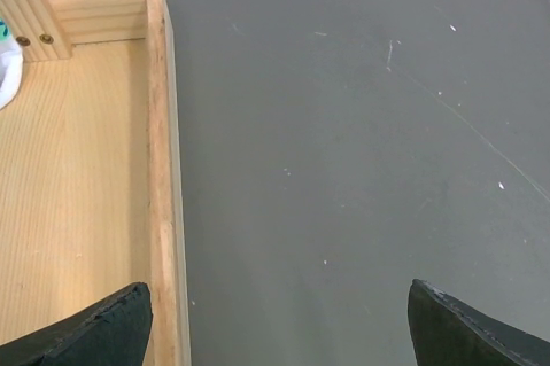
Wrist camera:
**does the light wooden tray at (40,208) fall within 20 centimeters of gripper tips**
no

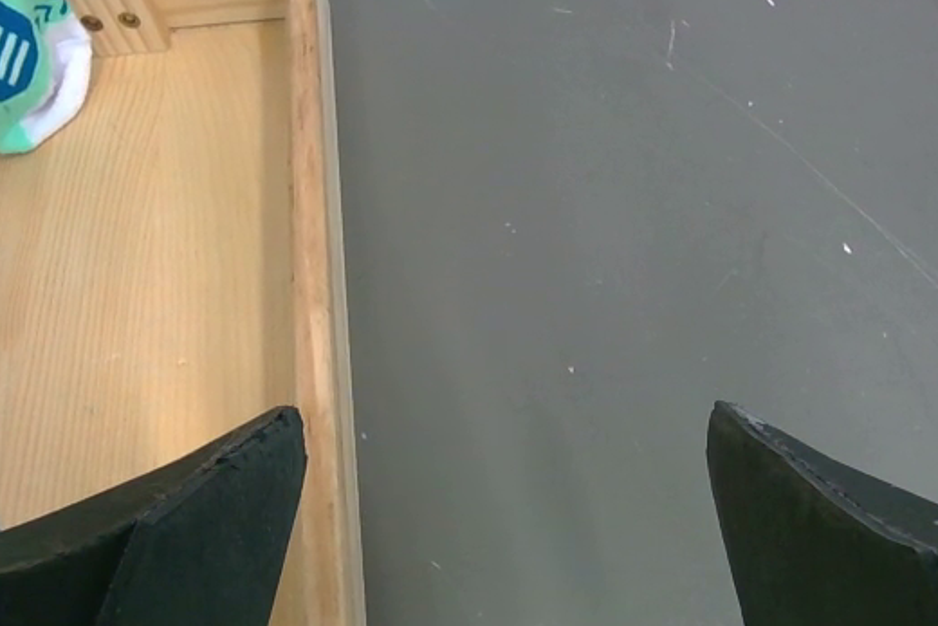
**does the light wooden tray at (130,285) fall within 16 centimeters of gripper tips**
no

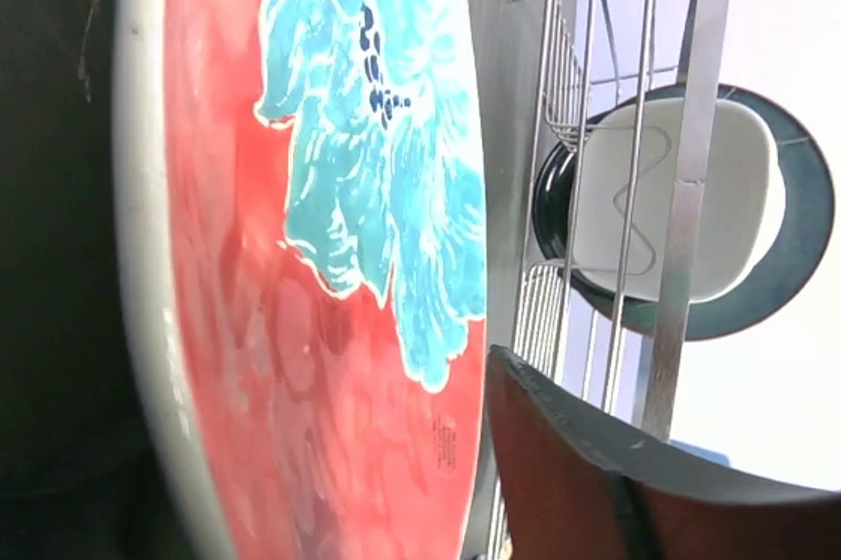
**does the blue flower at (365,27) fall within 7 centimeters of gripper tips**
no

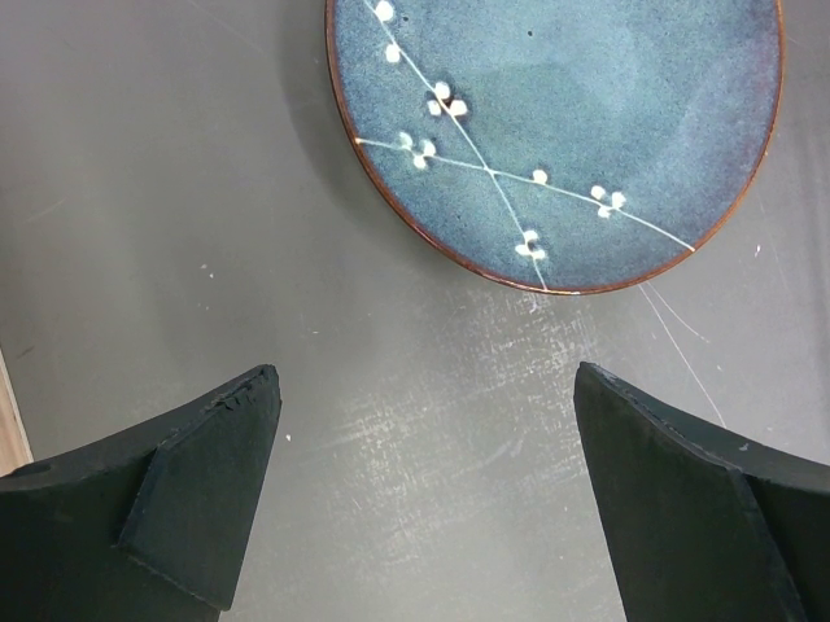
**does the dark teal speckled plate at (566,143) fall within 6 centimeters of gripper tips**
no

